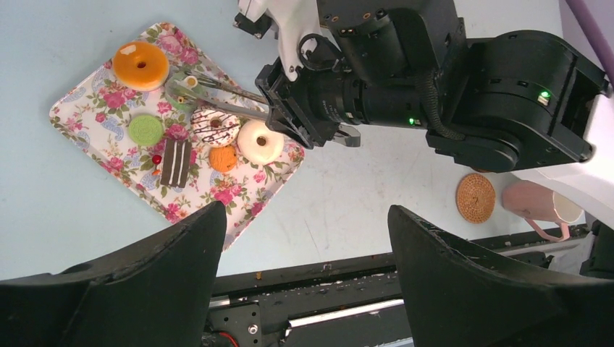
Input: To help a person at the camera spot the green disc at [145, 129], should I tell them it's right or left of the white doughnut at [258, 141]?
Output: Left
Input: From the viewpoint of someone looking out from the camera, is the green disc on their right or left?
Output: Left
